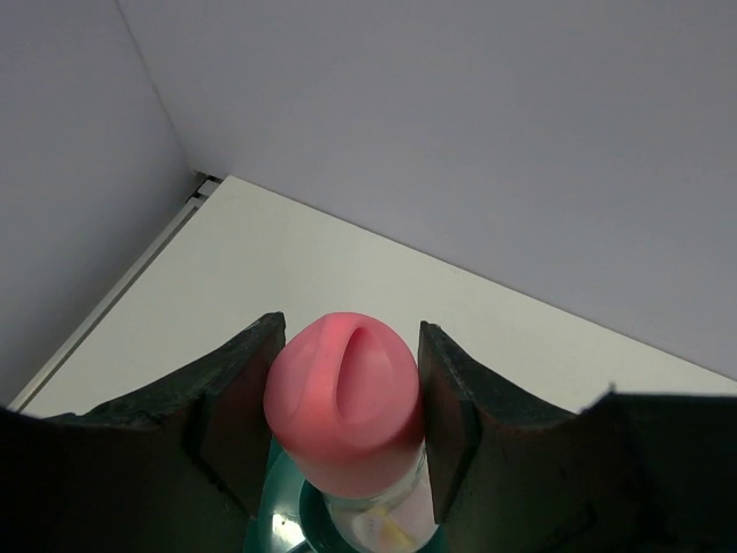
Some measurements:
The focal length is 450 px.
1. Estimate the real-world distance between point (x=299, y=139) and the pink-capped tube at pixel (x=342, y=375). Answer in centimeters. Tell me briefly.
Around 34.8 cm, point to point.
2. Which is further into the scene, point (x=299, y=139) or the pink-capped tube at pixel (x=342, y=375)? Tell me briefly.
Probably point (x=299, y=139).
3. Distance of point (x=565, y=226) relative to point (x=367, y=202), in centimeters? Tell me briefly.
Approximately 18.5 cm.
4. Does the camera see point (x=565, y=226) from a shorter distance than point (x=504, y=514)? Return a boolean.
false
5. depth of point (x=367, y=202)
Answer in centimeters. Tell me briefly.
Maybe 44.8 cm.
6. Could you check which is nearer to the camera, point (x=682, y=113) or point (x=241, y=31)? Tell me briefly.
Point (x=682, y=113).
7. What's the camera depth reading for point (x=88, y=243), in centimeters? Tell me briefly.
The camera is 44.6 cm from point (x=88, y=243).
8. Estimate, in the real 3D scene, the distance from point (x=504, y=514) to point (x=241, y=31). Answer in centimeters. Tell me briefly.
Roughly 38.1 cm in a straight line.
